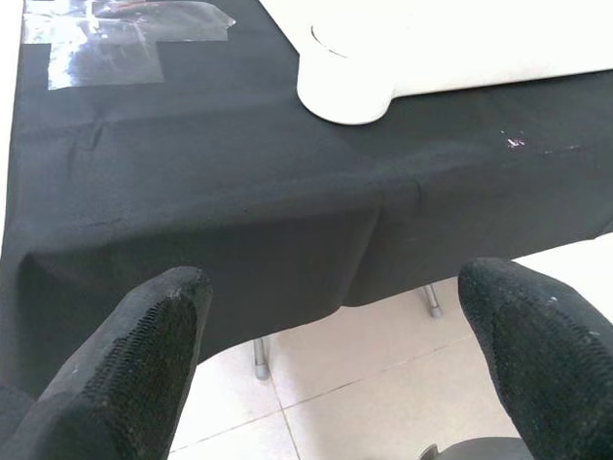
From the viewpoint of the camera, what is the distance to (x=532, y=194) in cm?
29.7

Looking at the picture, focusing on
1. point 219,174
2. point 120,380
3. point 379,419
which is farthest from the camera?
point 379,419

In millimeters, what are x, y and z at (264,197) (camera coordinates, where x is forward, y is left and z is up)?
(221, 24, 18)

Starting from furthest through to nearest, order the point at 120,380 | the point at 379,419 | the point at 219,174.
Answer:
1. the point at 379,419
2. the point at 219,174
3. the point at 120,380

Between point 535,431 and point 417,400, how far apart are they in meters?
0.94

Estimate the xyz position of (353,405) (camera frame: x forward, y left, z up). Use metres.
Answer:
(0.876, -0.105, -0.391)

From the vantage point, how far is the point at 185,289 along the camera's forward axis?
8.3 cm

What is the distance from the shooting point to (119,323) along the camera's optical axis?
0.07 metres

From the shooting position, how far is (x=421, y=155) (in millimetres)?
254

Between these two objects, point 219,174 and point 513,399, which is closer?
point 513,399

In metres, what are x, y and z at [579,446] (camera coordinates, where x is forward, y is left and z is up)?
(0.061, -0.042, -0.034)

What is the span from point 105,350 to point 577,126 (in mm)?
354

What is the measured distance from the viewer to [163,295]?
0.257ft

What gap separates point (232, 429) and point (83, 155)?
0.72 metres

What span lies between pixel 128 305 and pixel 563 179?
1.073ft

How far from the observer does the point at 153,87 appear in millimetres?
284

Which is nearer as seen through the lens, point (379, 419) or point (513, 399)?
point (513, 399)

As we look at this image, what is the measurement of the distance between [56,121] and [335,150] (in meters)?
0.18

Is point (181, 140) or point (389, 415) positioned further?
point (389, 415)

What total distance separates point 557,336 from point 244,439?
843mm

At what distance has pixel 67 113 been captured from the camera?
0.26 m

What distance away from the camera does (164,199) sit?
0.21 m

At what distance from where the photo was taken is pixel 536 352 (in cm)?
7.0
